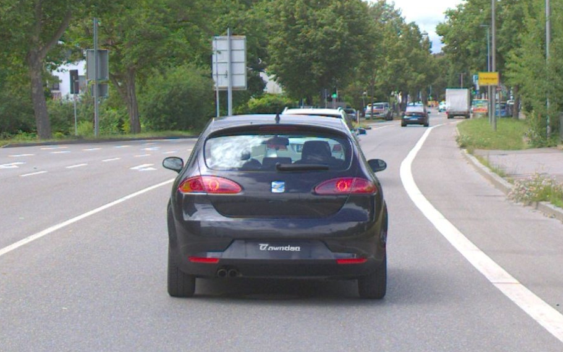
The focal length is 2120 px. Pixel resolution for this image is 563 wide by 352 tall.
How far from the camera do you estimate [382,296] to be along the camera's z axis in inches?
643

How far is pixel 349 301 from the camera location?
16.1 metres

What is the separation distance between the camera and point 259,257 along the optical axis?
15535 mm

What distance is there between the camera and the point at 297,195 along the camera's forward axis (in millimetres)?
15533

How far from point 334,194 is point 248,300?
110 centimetres

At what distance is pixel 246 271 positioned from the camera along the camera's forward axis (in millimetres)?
15667

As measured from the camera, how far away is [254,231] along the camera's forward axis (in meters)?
15.6

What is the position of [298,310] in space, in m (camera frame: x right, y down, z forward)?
(0.12, 0.96, 15.36)

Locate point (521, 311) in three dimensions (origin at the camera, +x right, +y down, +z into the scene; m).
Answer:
(1.75, 0.98, 15.47)

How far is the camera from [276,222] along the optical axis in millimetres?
15574

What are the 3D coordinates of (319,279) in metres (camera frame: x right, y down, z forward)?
(0.29, 0.77, 15.77)

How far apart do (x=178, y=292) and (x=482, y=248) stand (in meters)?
5.80

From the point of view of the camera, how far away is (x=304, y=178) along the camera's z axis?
15.6 meters

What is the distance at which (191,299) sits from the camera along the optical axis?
15972 mm
